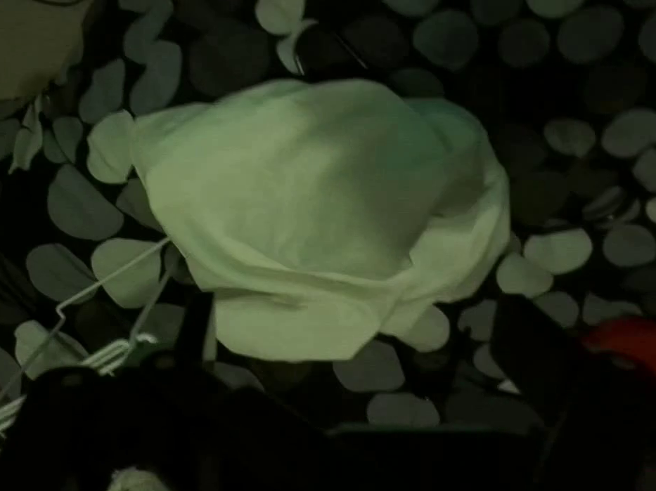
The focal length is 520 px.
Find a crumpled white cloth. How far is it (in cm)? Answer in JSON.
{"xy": [323, 211], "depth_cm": 40.6}
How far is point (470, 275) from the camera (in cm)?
43.8
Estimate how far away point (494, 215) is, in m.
0.39
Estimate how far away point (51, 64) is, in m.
1.35
